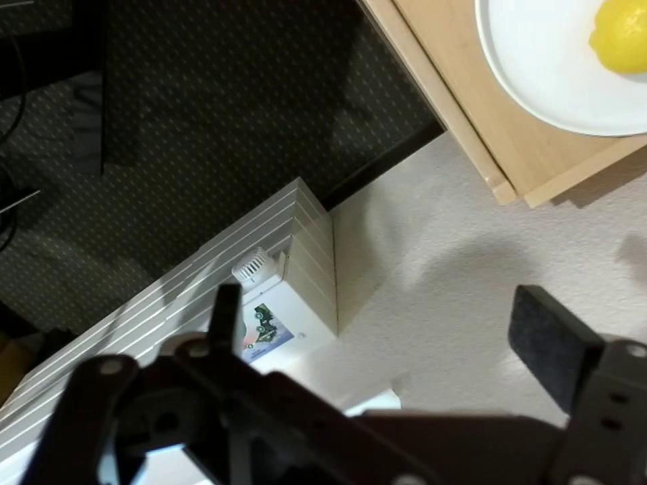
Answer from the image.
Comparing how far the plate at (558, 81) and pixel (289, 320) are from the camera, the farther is pixel (289, 320).
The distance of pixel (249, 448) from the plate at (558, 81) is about 17.7 inches.
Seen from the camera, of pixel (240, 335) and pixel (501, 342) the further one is pixel (501, 342).
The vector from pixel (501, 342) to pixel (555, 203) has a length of 9.0 inches.
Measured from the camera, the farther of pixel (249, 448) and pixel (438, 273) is pixel (438, 273).
